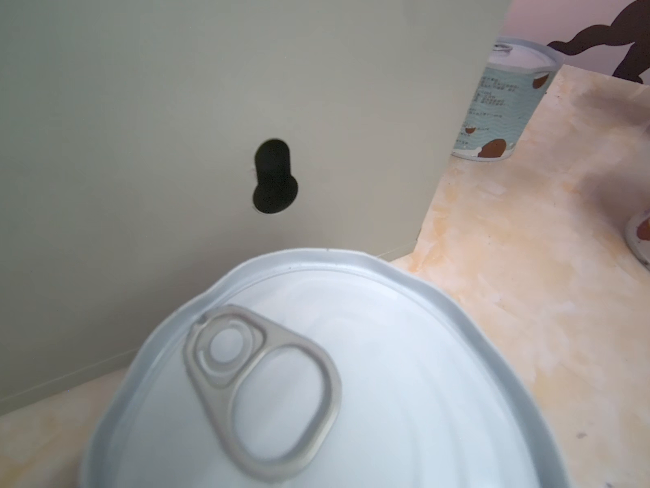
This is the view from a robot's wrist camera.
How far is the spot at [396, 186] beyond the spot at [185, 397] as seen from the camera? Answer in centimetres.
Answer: 3.2
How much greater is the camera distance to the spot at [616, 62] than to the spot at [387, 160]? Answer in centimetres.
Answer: 30.3
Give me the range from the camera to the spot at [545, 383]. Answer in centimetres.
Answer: 11.7
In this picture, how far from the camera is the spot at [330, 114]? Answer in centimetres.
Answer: 7.5
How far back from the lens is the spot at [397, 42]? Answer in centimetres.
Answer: 6.9
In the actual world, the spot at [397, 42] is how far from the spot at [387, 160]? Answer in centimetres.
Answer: 3.4
